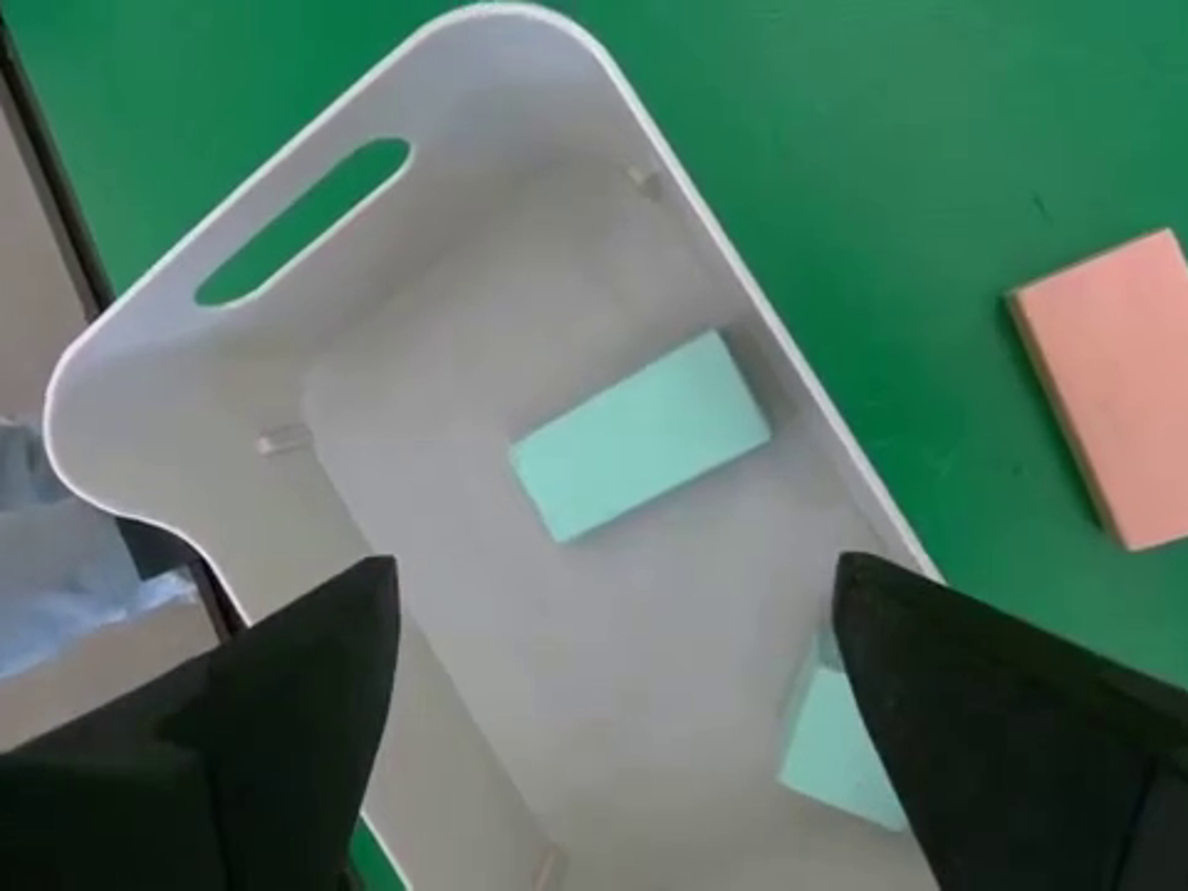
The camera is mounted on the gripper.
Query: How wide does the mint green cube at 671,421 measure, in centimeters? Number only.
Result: 2.8
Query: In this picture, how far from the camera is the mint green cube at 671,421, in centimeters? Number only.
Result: 18.1
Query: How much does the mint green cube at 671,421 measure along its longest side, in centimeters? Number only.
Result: 5.9
